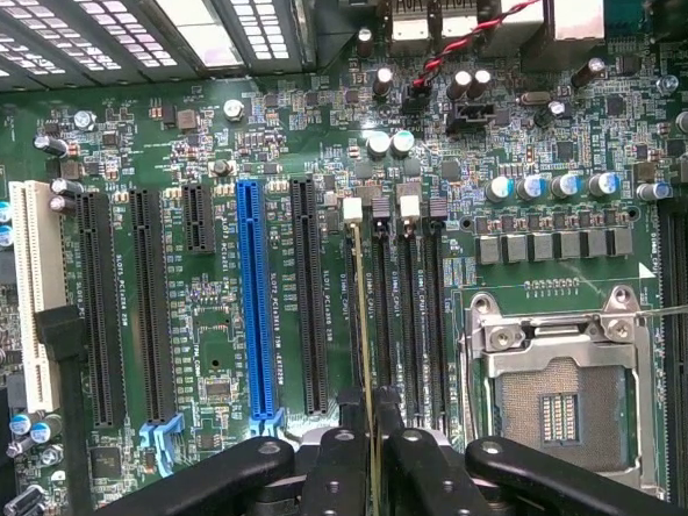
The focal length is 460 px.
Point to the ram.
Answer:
(364, 358)

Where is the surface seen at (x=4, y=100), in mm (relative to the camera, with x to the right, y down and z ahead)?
(-135, -62, 181)

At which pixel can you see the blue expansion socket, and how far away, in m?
(252, 299), 0.174 m

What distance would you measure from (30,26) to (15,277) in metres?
0.094

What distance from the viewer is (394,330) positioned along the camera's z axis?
0.181 metres

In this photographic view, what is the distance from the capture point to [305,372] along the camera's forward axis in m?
0.179

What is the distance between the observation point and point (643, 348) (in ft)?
0.590

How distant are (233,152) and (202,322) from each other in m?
0.068

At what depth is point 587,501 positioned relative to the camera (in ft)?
0.263

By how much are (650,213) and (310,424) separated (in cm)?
16.0

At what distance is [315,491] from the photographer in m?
0.081

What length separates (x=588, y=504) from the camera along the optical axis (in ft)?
0.261

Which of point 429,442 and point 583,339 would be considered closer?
point 429,442

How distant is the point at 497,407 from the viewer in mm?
180

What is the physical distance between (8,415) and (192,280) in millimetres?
91

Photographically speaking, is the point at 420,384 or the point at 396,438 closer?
the point at 396,438

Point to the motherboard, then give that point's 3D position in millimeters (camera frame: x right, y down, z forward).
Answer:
(209,149), at (-53, -43, 181)

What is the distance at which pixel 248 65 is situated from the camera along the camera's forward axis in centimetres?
17.2

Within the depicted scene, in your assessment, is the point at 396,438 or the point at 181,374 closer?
the point at 396,438

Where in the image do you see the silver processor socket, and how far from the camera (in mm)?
(558,392), 180 mm

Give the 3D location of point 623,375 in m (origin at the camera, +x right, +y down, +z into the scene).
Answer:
(0.111, 0.047, 0.179)
